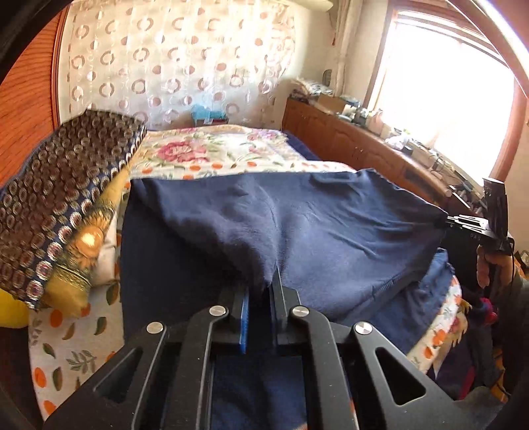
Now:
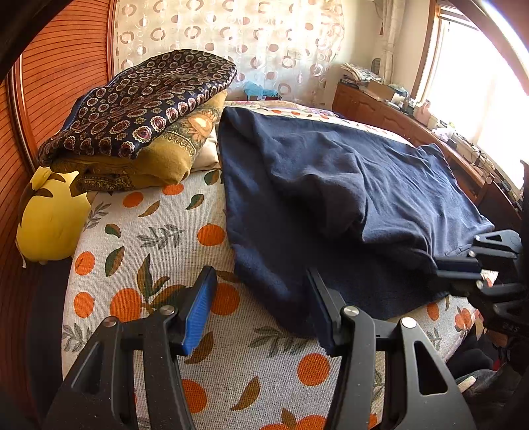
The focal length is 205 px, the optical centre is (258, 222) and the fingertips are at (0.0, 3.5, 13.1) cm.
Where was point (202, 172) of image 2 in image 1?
[104, 286]
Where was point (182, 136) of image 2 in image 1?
[70, 270]
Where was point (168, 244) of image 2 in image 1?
[88, 369]
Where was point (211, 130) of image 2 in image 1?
[101, 242]
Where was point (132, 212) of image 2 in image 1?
[57, 333]
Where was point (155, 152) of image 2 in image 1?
[53, 292]
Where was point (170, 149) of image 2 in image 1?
[62, 288]
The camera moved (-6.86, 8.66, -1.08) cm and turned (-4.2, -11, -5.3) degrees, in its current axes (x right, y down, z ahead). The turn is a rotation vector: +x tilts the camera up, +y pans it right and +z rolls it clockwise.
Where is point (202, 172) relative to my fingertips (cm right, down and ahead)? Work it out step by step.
Match in image 1: (104, 286)
Lens distortion: too large to triangulate
Depth ≈ 19.2 cm
Right of the camera ≈ -5.6 cm
Down from the camera ≈ -4.9 cm
Offset = (right, down, depth) - fingertips = (-5.6, -4.9, 19.2) - (0.0, 3.5, 13.1) = (-5.6, -8.4, 6.1) cm
Between the fingers? no
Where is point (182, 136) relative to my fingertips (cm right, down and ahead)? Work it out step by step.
Match in image 1: (70, 270)
Lens distortion: too large to triangulate
Depth ≈ 14.8 cm
Right of the camera ≈ -6.3 cm
Down from the camera ≈ -7.0 cm
Offset = (right, down, depth) - fingertips = (-6.3, -7.0, 14.8) - (0.0, 3.5, 13.1) = (-6.3, -10.5, 1.7) cm
Between the fingers? no
